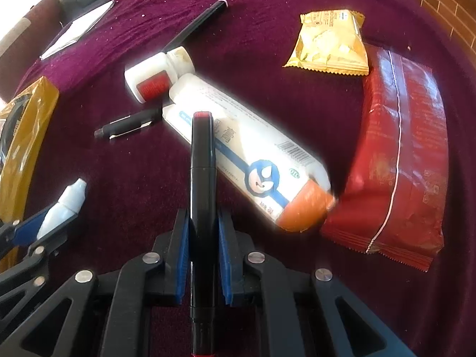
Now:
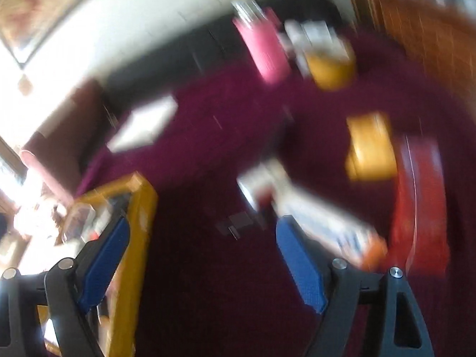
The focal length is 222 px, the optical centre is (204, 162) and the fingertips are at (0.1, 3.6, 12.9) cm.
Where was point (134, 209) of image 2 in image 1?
[27, 112]
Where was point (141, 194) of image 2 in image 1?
[38, 96]
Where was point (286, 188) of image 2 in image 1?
[186, 78]
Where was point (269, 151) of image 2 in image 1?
[181, 38]
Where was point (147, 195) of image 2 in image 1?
[44, 96]
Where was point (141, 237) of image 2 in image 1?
[29, 141]
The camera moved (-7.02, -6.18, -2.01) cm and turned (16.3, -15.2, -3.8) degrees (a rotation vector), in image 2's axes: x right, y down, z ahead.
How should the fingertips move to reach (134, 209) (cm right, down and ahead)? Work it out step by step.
In image 1: (27, 112)
Lens distortion: too large to triangulate
Depth ≈ 31.3 cm
Right of the camera ≈ -10.5 cm
Down from the camera ≈ 6.9 cm
Offset = (right, down, depth) − fingertips = (-10.5, 6.9, 31.3) − (0.1, 3.6, 12.9) = (-10.6, 3.3, 18.4) cm
Between the fingers? no
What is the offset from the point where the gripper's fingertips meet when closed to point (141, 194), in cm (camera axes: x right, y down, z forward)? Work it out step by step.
In image 1: (38, 96)
Lens distortion: too large to triangulate
Depth ≈ 33.3 cm
Right of the camera ≈ -9.8 cm
Down from the camera ≈ 5.0 cm
Offset = (right, down, depth) − fingertips = (-9.8, 5.0, 33.3) − (0.1, 3.6, 12.9) = (-9.9, 1.4, 20.4) cm
Between the fingers? no
